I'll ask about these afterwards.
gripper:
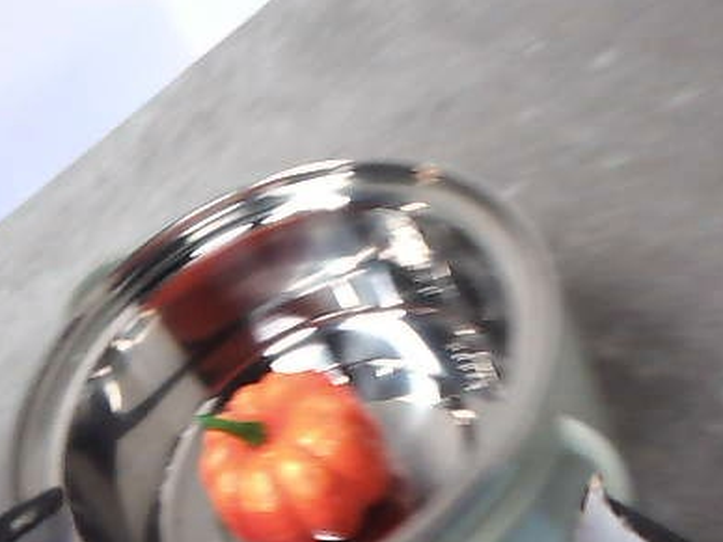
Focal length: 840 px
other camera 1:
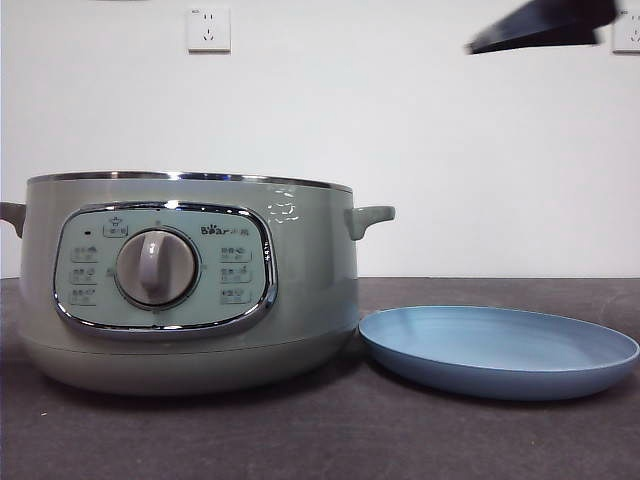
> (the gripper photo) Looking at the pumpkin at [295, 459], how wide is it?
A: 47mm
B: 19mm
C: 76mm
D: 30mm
C
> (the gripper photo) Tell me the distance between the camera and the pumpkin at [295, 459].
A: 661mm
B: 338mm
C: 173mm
B
